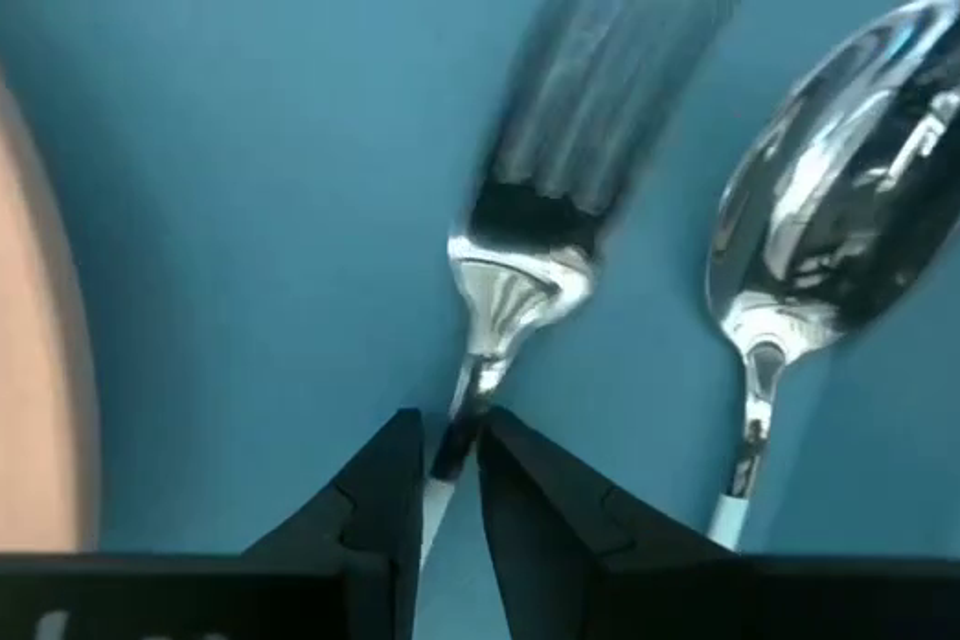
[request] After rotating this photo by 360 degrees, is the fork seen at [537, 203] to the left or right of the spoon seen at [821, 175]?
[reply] left
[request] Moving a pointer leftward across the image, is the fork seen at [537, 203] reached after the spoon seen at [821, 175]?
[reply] yes
